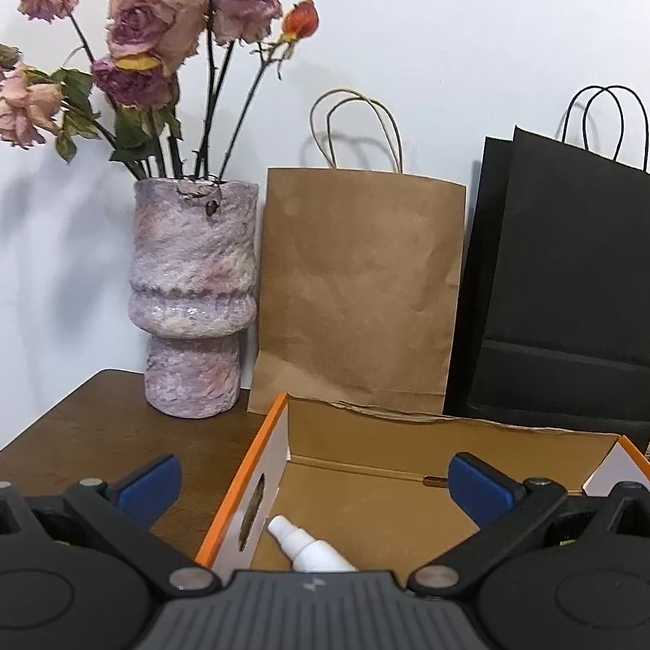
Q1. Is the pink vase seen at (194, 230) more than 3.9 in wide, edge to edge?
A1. Yep

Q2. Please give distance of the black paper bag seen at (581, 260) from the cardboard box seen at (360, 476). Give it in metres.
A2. 0.29 m

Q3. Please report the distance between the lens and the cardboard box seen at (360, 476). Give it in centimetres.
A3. 36 cm

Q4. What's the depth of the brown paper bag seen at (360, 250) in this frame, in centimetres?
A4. 40 cm

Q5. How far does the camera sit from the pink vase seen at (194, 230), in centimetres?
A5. 35 cm

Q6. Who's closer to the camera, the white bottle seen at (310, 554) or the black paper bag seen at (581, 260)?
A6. The white bottle

